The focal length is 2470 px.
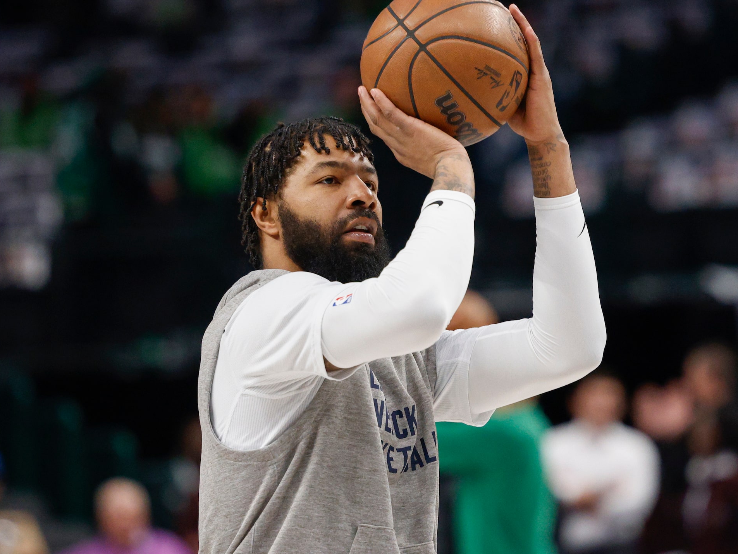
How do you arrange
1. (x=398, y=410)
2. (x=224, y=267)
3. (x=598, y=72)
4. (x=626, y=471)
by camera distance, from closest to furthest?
(x=398, y=410)
(x=626, y=471)
(x=224, y=267)
(x=598, y=72)

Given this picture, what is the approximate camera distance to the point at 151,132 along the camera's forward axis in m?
21.2

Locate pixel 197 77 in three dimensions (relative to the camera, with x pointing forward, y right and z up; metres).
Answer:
(27.74, -1.92, 2.23)

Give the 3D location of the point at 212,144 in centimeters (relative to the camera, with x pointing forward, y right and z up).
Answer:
(2115, -134, 113)

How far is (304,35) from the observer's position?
28830 millimetres

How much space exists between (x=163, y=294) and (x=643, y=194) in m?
3.61

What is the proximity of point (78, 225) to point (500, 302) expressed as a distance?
3.51 m

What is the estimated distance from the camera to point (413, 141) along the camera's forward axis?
15.5ft

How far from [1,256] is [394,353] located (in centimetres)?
1560

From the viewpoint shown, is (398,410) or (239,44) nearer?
(398,410)

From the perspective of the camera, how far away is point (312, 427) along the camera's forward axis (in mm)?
4235

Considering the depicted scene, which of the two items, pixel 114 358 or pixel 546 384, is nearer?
pixel 546 384

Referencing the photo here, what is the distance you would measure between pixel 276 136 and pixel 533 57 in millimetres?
551

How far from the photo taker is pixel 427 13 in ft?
16.5

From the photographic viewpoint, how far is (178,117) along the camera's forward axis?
21722mm

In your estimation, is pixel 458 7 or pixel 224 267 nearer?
pixel 458 7

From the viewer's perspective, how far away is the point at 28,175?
76.1 ft

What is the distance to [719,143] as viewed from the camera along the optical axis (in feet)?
69.0

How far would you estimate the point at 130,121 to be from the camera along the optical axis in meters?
21.4

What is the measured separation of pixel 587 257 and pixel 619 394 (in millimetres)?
10089

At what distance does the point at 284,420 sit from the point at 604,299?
12687 mm

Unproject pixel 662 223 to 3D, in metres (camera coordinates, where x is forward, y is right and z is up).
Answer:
(17.55, 2.09, 0.38)

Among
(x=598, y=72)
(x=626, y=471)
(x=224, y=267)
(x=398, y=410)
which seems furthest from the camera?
(x=598, y=72)
